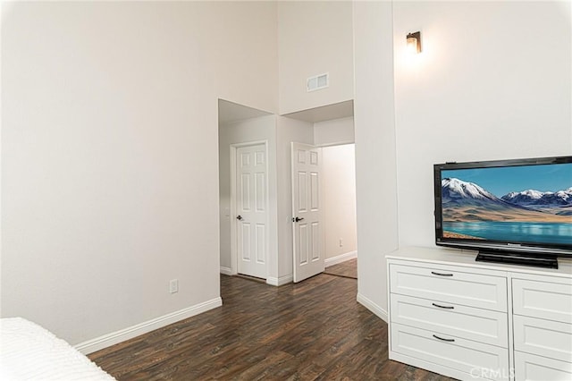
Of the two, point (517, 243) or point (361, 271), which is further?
point (361, 271)

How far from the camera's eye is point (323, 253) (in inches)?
206

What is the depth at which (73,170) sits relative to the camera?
2.61 m

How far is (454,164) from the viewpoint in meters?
2.43

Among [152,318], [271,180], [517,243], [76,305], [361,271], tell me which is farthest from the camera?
[271,180]

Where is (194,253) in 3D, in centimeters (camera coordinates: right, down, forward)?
(-97, 66, 348)

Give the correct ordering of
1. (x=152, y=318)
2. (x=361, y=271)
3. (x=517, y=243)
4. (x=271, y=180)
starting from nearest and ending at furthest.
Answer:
(x=517, y=243) → (x=152, y=318) → (x=361, y=271) → (x=271, y=180)

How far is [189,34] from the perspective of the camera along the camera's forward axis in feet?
11.4

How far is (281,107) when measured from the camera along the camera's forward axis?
178 inches

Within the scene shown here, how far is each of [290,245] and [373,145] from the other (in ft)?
6.45

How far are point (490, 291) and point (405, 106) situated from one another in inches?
65.6

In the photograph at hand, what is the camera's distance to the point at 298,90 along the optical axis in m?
4.38

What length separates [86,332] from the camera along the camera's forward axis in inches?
105

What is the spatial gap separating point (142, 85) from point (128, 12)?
0.65 meters

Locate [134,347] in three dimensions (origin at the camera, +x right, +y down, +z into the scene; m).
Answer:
(-1.26, 1.31, 2.75)

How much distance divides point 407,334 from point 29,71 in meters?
3.35

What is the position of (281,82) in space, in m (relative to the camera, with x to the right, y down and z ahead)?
(-0.07, -1.49, 4.58)

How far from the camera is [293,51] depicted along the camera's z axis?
447 cm

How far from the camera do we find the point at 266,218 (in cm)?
466

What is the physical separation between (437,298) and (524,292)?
499 mm

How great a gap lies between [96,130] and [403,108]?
2.66 metres

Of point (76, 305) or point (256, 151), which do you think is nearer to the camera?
point (76, 305)

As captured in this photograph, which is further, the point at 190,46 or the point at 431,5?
the point at 190,46
